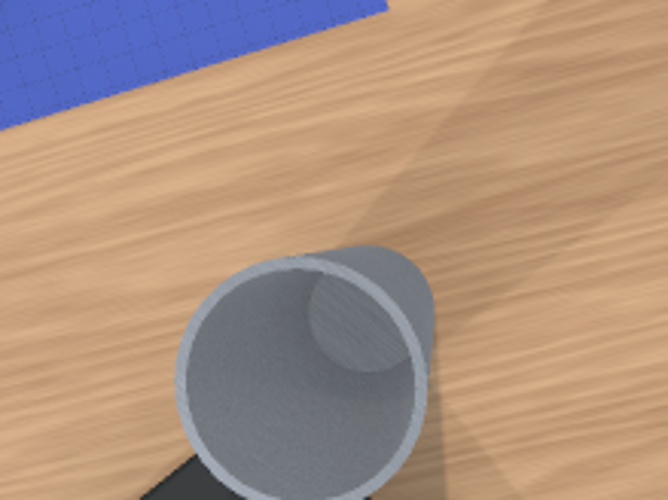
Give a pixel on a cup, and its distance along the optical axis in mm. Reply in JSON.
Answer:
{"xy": [309, 376], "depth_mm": 372}

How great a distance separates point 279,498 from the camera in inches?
11.78

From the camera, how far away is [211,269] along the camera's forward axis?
0.402 m

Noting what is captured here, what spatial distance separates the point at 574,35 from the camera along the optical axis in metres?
0.366

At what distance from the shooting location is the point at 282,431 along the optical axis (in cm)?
33.4

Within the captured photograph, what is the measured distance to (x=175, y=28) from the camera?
1.288 feet
